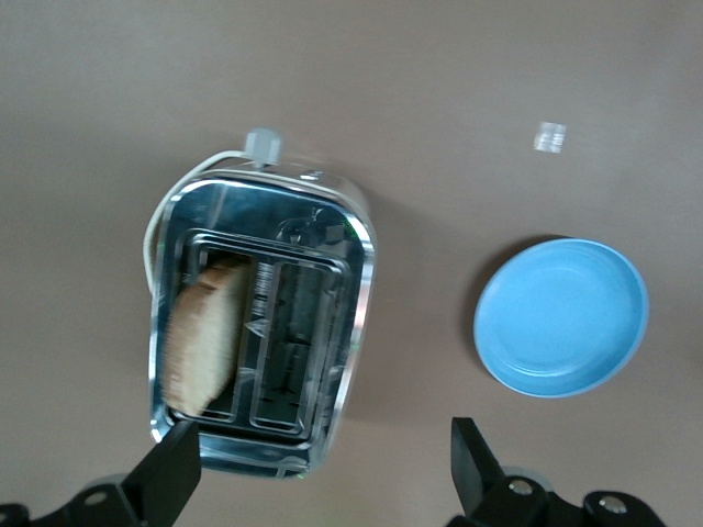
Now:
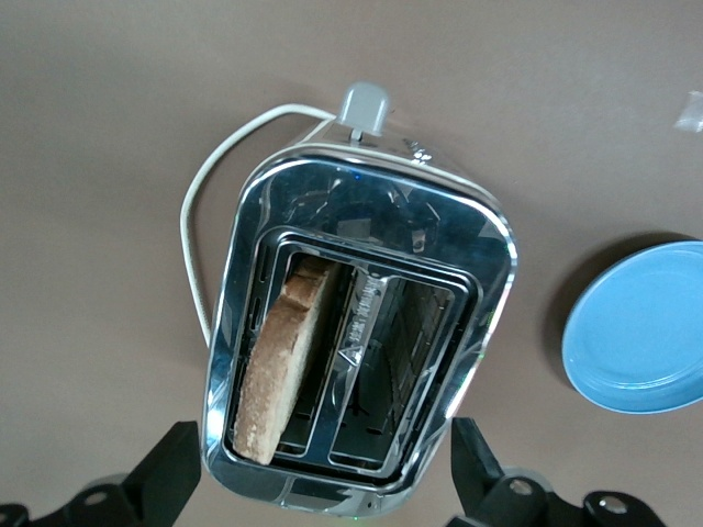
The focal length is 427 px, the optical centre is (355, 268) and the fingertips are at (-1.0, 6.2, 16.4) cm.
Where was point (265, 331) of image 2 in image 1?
[179, 301]
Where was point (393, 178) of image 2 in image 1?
[273, 190]
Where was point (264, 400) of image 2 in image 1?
[179, 352]
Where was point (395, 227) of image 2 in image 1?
[278, 226]
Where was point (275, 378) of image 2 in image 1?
[187, 335]
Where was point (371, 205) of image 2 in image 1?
[259, 210]
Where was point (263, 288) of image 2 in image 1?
[185, 277]
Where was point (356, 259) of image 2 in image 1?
[252, 251]
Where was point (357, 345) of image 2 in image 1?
[262, 319]
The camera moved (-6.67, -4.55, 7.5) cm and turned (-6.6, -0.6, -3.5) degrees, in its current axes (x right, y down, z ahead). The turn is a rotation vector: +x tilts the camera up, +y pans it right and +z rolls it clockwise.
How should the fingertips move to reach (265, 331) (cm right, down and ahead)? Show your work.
In image 1: (179, 301)
Lens distortion: small
Without the rotation = (179, 301) rotated by (6.6, 0.6, 3.5) degrees = (184, 241)
Disparity in y = 241 − 331 = -90 px
Pixels from centre = 241 − 268 = -27 px
Depth = (focal length × move down − pixels from centre × move ahead) / disparity = (427 × (-4.55) − (-27) × 7.5) / (-90) = (-1942.85 − (-202.5)) / (-90) = -1740.35 / (-90) = 19.3 cm
Right of the camera = (x − centre x) × depth / focal length = (265 − 355) × 19.3 / 427 = -4.1 cm
Down from the camera = (y − centre y) × depth / focal length = (331 − 268) × 19.3 / 427 = 2.8 cm
Offset = (right, down, depth) − fingertips = (-4.1, 2.8, 19.3) − (-1.0, 6.2, 16.4) = (-3.1, -3.4, 2.9) cm
Between the fingers? no
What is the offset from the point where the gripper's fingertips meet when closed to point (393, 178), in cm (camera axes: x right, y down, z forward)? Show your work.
In image 1: (273, 190)
Lens distortion: small
Without the rotation = (273, 190) rotated by (6.6, 0.6, 3.5) degrees = (282, 133)
Disparity in x = 282 − 393 = -111 px
Pixels from centre = 282 − 355 = -73 px
Depth = (focal length × move right − pixels from centre × move ahead) / disparity = (427 × (-6.67) − (-73) × 7.5) / (-111) = (-2848.09 − (-547.5)) / (-111) = -2300.59 / (-111) = 20.7 cm
Right of the camera = (x − centre x) × depth / focal length = (393 − 355) × 20.7 / 427 = 1.8 cm
Down from the camera = (y − centre y) × depth / focal length = (178 − 268) × 20.7 / 427 = -4.4 cm
Offset = (right, down, depth) − fingertips = (1.8, -4.4, 20.7) − (-1.0, 6.2, 16.4) = (2.8, -10.6, 4.3) cm
Between the fingers? no
